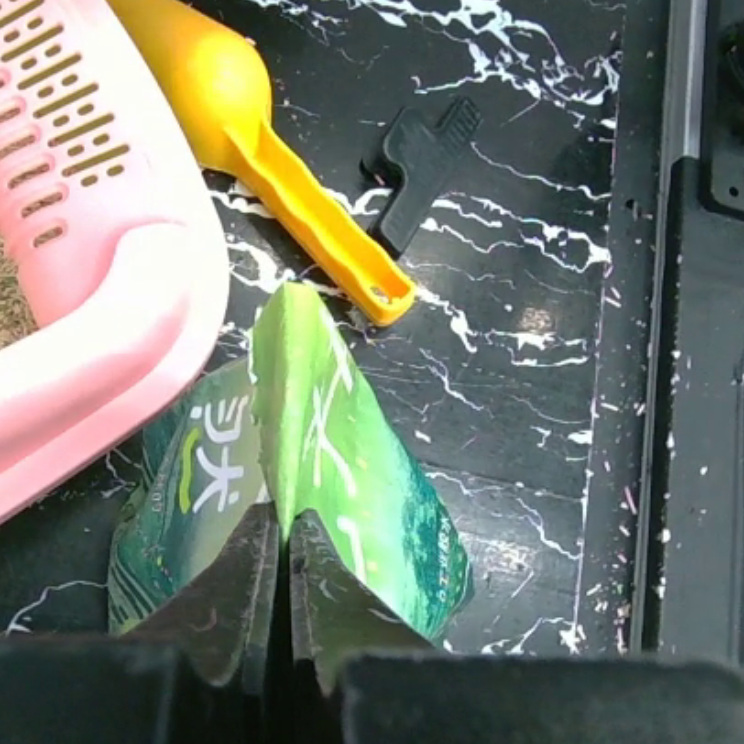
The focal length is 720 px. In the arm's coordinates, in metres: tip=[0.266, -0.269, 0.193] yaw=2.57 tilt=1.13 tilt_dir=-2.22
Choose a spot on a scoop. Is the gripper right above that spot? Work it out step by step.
Scoop: pixel (272, 143)
Where the gripper would land: (219, 575)
Offset right in the image ≈ 0.015 m
Offset up in the image ≈ 0.204 m
Image right, in the arm's axes = (cos(yaw), sin(yaw)) = (cos(2.57), sin(2.57)) = (-0.841, 0.541)
Image up, in the arm's axes = (-sin(yaw), cos(yaw)) = (-0.541, -0.841)
Move = offset right × image right + offset up × image up = 0.015 × (-0.841, 0.541) + 0.204 × (-0.541, -0.841) = (-0.123, -0.163) m
Goal = tip + move = (0.266, -0.269) + (-0.123, -0.163) = (0.143, -0.432) m
Length of the move = √((-0.123)² + (-0.163)²) = 0.204 m
Lined up (within 0.02 m)? 0.204 ≥ 0.02, so no
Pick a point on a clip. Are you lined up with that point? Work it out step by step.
Clip: pixel (429, 162)
Where the gripper would land: (219, 575)
Offset right in the image ≈ 0.101 m
Offset up in the image ≈ 0.215 m
Image right, in the arm's axes = (cos(yaw), sin(yaw)) = (cos(2.57), sin(2.57)) = (-0.841, 0.541)
Image up, in the arm's axes = (-sin(yaw), cos(yaw)) = (-0.541, -0.841)
Move = offset right × image right + offset up × image up = 0.101 × (-0.841, 0.541) + 0.215 × (-0.541, -0.841) = (-0.201, -0.126) m
Goal = tip + move = (0.266, -0.269) + (-0.201, -0.126) = (0.065, -0.395) m
Length of the move = √((-0.201)² + (-0.126)²) = 0.237 m
Lined up (within 0.02 m)? 0.237 ≥ 0.02, so no
